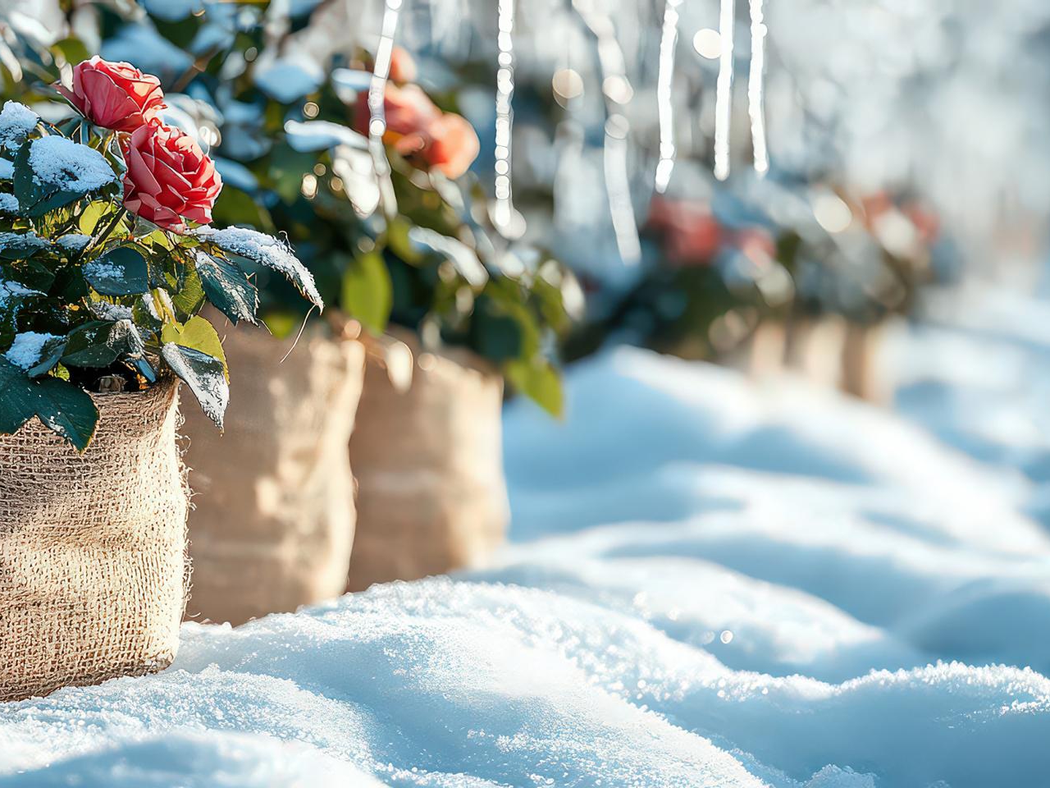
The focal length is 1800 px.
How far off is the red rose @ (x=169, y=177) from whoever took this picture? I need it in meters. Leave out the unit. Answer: 1.02
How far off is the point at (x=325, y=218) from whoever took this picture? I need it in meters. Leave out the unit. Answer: 1.42
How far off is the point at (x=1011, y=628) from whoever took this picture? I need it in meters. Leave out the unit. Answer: 1.46
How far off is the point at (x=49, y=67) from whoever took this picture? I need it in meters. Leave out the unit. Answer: 1.36
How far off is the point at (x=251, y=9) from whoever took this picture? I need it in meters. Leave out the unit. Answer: 1.47
